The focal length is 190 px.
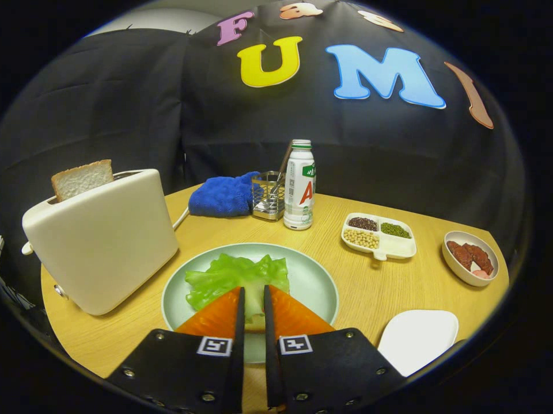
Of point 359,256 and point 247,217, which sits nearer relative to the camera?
point 359,256

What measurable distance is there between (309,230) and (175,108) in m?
1.005

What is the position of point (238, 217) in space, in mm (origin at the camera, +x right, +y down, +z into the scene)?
(-91, 30, 451)

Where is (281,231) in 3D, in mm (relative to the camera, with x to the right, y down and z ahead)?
(11, 58, 391)

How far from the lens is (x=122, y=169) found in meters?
0.663

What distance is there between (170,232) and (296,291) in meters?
0.219

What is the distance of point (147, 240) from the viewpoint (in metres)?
0.217

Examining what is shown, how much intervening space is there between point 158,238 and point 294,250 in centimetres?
20.8

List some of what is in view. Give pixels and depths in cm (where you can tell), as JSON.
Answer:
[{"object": "white tray", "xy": [417, 339]}, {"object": "round wooden table", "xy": [343, 299]}, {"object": "divided dish", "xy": [389, 244], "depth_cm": 30.1}, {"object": "blue cloth", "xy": [222, 196], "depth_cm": 43.8}, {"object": "bowl", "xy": [469, 259]}, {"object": "toaster", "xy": [103, 241], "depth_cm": 14.3}]

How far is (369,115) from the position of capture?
0.418 meters

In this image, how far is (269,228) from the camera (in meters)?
0.401

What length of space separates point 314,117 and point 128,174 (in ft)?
1.712

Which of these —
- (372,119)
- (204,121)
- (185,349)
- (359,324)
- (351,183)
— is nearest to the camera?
(185,349)

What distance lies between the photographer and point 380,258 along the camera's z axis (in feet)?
0.868

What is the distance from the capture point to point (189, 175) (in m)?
0.977

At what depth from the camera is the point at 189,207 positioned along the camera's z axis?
0.447 metres

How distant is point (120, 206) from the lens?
167 mm

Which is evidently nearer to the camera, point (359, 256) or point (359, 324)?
point (359, 324)
